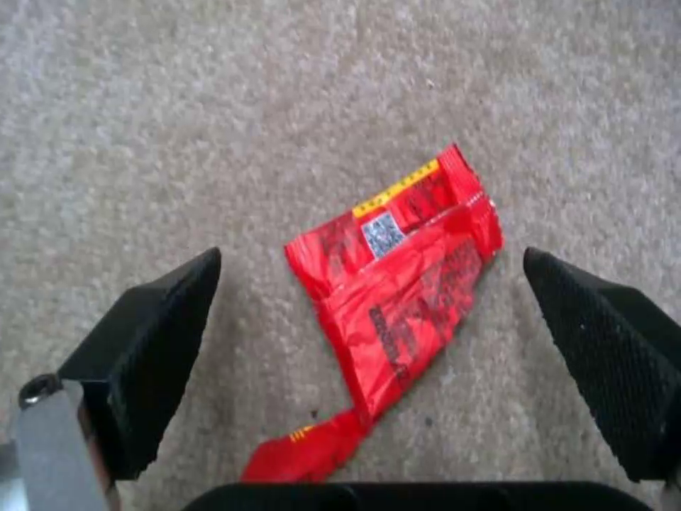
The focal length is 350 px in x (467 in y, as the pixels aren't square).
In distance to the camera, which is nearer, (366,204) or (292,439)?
(292,439)

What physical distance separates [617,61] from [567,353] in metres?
0.141

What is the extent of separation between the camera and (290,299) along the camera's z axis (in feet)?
0.424

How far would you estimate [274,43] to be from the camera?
163 mm

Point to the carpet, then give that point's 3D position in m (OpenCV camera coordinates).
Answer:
(213, 106), at (-0.056, -0.048, 0.151)

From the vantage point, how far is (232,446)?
0.114 m

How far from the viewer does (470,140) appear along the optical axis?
0.154 m

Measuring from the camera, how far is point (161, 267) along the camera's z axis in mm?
129

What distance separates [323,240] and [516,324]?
77 mm

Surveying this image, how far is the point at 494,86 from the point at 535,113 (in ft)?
0.069

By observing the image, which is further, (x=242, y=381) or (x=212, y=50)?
(x=212, y=50)

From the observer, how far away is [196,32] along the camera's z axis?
16.3 centimetres

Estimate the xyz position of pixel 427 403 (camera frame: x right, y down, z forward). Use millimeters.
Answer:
(30, 39, 121)

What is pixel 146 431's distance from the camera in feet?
0.260

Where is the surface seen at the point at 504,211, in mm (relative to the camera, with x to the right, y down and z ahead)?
(68, -13, 145)

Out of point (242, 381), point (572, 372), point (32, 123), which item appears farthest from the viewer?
point (32, 123)

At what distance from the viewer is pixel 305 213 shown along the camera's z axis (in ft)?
0.457

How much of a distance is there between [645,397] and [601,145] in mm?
117
